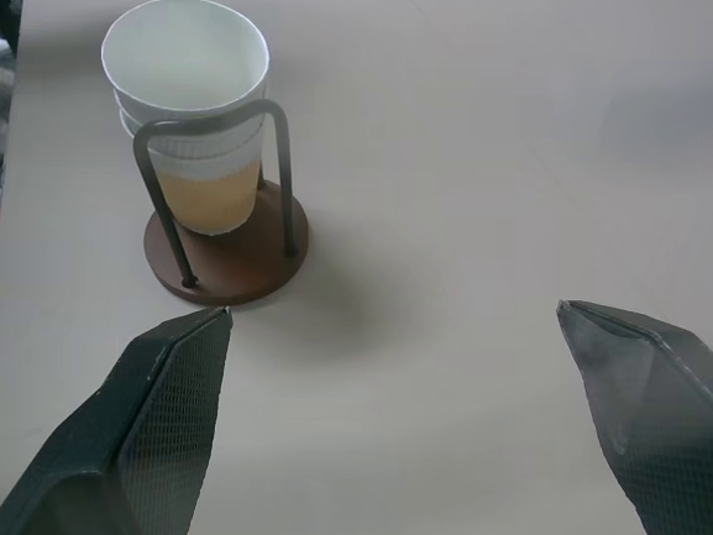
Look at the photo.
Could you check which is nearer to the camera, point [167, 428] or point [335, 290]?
Point [167, 428]
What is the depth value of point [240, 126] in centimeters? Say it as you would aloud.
Twenty-three centimetres
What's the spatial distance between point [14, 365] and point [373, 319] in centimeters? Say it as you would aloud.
Twenty centimetres
